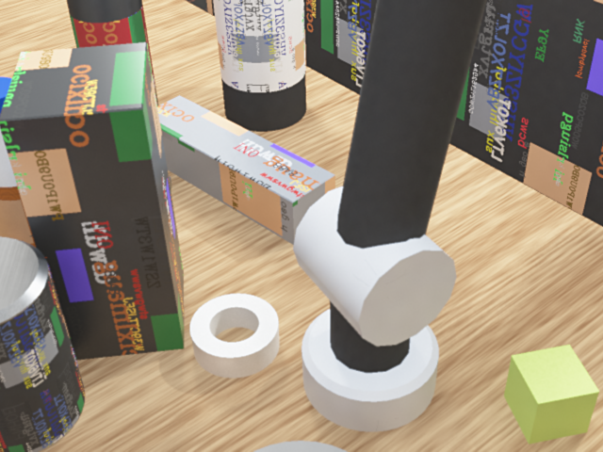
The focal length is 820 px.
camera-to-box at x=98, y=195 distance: 0.450m.
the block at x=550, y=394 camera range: 0.451m.
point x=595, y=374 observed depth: 0.507m.
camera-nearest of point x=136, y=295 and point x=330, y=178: Point x=136, y=295.
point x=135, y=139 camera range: 0.431m.
